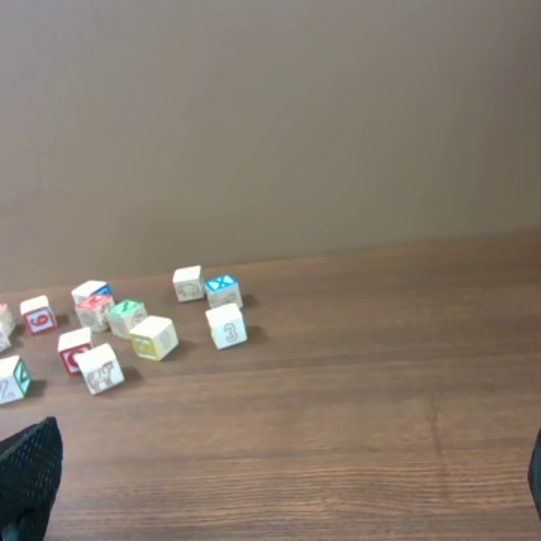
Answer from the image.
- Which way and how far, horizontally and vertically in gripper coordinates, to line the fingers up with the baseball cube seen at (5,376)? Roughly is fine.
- In the tool frame, pointing the fingers straight at the baseball cube seen at (5,376) calls for a shift of 26 centimeters to the left and 19 centimeters down.
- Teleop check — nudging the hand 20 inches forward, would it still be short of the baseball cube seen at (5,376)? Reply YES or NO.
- NO
